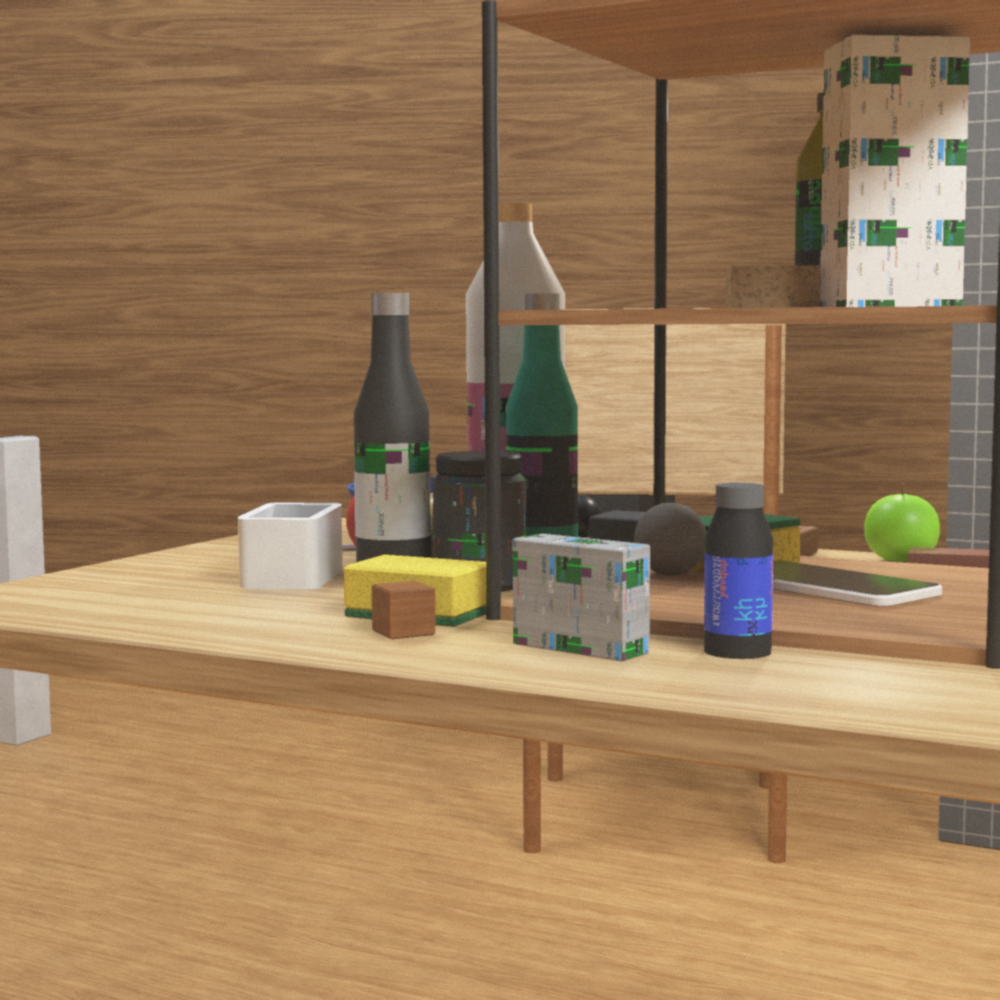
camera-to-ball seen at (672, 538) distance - 1.17 m
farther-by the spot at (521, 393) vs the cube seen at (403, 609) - 0.25 m
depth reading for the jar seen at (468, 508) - 1.17 m
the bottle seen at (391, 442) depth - 1.19 m
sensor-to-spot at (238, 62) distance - 3.89 m
